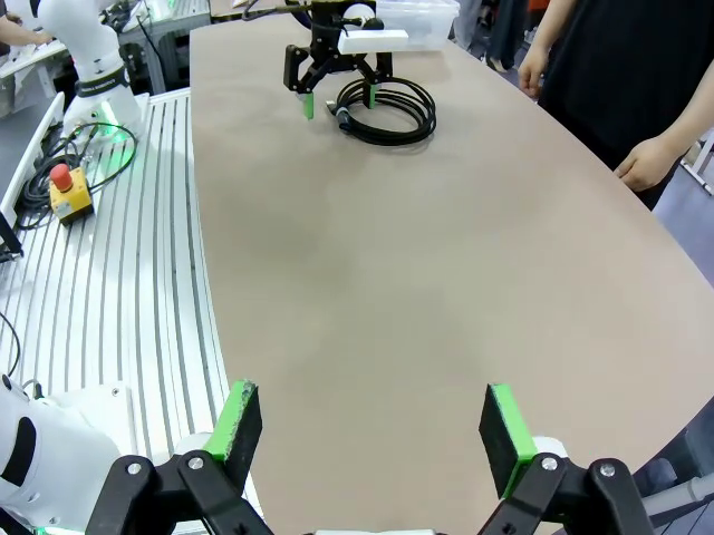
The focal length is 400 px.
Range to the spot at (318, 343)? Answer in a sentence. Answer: The spot at (318, 343) has a depth from the camera of 338 millimetres.
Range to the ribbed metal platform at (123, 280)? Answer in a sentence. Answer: The ribbed metal platform at (123, 280) has a depth from the camera of 543 millimetres.
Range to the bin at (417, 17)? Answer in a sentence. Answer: The bin at (417, 17) has a depth from the camera of 680 millimetres.
